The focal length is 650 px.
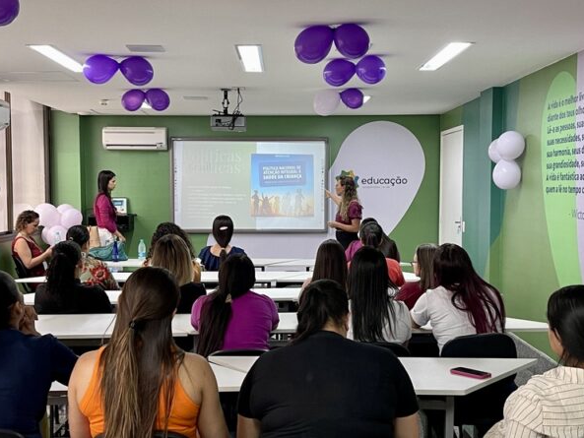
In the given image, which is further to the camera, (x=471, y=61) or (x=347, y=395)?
(x=471, y=61)

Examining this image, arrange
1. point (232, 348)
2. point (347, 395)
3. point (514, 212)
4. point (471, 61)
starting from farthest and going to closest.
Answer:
point (514, 212) → point (471, 61) → point (232, 348) → point (347, 395)

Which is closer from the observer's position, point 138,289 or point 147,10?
point 138,289

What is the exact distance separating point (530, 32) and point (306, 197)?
539 cm

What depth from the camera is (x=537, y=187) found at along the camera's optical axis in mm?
6067

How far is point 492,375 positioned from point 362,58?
122 inches

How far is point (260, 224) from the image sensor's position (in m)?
9.61

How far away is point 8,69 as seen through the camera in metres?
5.79

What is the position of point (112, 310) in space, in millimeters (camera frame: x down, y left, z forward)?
(634, 1241, 4479)

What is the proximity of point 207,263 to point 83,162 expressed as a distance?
4.38 metres

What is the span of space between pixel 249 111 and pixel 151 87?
2.42 m

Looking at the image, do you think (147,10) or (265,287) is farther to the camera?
(265,287)

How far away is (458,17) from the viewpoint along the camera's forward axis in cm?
403

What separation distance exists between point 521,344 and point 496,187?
172 centimetres

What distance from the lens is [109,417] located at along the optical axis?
1874mm

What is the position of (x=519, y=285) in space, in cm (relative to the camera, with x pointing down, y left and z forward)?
(66, -225, 648)

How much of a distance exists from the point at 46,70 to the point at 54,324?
3017 millimetres

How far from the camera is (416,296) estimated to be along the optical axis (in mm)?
4146

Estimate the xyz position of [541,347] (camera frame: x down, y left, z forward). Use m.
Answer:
(1.16, -2.24, 5.89)

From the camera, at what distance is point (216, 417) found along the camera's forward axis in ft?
6.54

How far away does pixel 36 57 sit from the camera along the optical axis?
529cm

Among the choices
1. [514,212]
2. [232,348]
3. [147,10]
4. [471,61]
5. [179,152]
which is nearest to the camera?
[232,348]

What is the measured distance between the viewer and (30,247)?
21.3 feet
